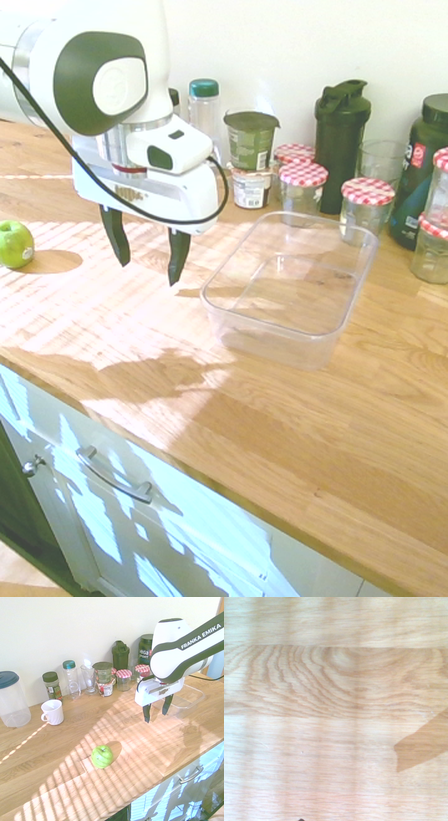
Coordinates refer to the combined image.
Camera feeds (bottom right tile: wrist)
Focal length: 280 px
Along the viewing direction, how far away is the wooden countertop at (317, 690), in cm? 20.5 cm or so.
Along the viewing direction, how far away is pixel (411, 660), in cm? 20.7 cm or so.
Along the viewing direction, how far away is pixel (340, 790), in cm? 20.3 cm or so.
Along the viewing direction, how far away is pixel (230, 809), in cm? 20.2 cm or so.
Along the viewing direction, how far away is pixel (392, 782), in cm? 20.4 cm or so.
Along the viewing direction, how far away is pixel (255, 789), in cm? 20.3 cm or so.
